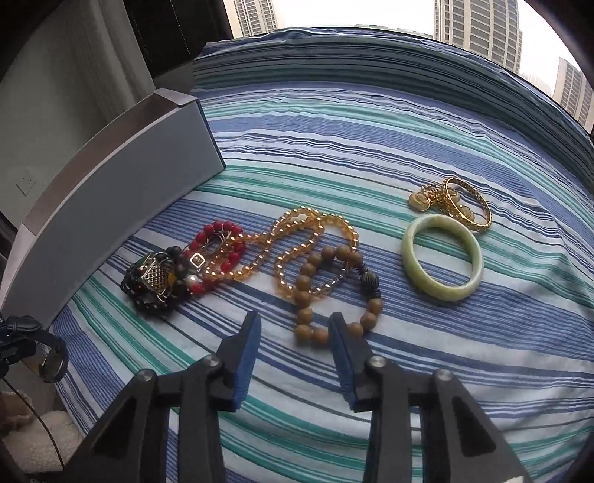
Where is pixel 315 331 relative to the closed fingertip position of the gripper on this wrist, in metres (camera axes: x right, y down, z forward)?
(0.013, 0.014, 0.018)

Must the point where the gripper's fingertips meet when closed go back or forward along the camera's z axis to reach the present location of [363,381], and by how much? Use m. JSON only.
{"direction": "back", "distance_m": 0.059}

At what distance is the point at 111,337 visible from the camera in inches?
6.65

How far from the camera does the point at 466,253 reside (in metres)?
0.161

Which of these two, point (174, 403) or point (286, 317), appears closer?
point (174, 403)

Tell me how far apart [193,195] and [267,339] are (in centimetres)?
19.3

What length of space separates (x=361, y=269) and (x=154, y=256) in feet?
0.591

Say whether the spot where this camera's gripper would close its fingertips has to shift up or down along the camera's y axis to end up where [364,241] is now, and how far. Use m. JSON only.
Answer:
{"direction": "up", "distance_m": 0.049}

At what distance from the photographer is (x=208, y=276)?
0.593 feet

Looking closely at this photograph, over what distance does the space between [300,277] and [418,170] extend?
0.187 m

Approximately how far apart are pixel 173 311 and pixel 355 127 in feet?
1.049

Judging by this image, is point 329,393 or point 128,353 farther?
point 128,353

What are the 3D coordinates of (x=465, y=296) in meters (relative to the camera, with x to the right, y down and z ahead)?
(0.133, 0.031, 0.139)

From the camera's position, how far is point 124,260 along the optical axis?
21.8 centimetres

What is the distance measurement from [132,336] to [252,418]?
138 millimetres

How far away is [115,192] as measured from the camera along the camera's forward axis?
0.611ft

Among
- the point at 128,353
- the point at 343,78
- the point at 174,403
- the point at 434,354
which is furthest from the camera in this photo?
the point at 343,78

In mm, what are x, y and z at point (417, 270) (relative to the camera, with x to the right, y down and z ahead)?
(92, 11, 154)

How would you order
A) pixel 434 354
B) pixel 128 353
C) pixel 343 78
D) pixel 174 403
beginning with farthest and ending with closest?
pixel 343 78 → pixel 128 353 → pixel 434 354 → pixel 174 403

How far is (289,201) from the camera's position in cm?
22.0

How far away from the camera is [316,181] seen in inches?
9.02

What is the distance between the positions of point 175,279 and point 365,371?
6.37 inches

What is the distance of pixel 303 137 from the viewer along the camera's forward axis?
11.05 inches

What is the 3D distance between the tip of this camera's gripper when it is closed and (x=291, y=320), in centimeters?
3.2

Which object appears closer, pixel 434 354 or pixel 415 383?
pixel 415 383

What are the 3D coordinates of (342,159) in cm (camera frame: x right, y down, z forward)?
(5.5, -11.1, 24.3)

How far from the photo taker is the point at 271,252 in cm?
19.2
